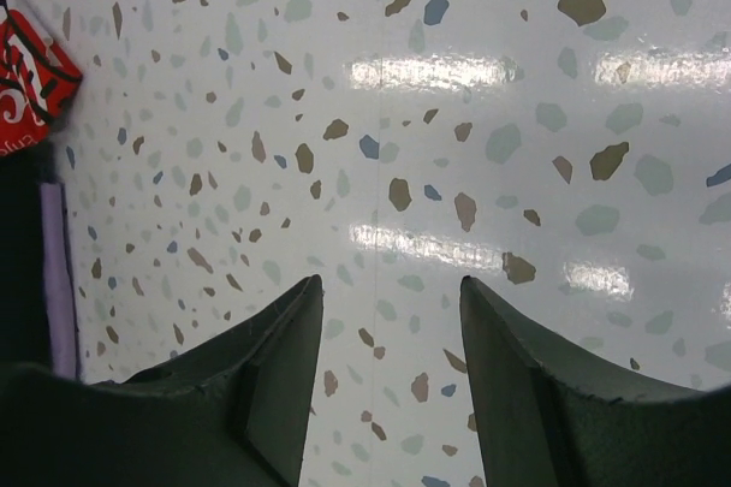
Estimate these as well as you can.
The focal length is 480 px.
[request] How far past the fingertips, in the pointing direction, is the cloth at (x=41, y=78)? Tell me briefly.
[reply] Around 26.2 cm to go.
[request] How far do I need to slide sideways to line up with the cloth at (x=41, y=78)? Tell me briefly.
[reply] My estimate is 29.1 cm to the left.
